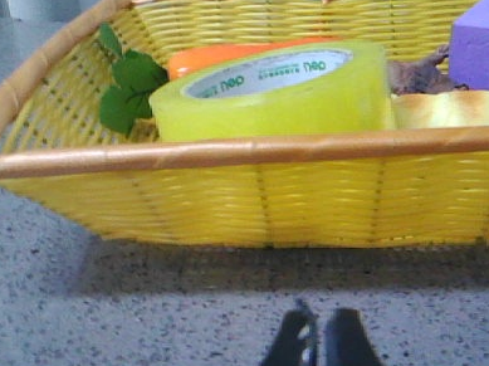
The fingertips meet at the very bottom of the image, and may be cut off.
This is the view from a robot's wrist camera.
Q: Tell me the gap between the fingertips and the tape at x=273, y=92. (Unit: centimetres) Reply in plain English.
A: Straight-line range from the fingertips to the tape at x=273, y=92: 14.9 cm.
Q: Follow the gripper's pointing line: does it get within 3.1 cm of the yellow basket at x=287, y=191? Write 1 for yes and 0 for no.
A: 1
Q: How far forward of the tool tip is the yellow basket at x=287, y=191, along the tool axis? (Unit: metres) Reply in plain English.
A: The approach-axis offset between the TCP and the yellow basket at x=287, y=191 is 0.117 m.
